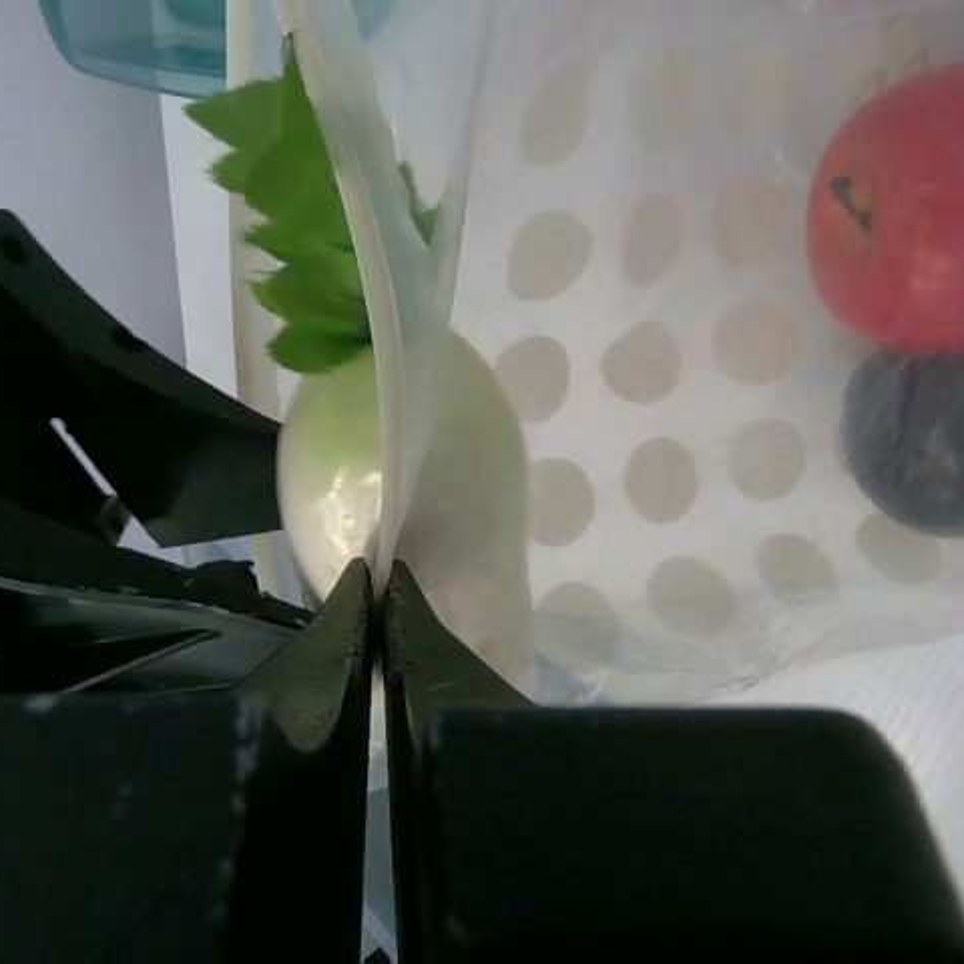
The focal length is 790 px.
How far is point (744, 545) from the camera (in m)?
0.348
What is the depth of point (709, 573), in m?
0.362
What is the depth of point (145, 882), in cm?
3.0
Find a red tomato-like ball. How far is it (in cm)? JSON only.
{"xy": [910, 209], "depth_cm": 24.9}
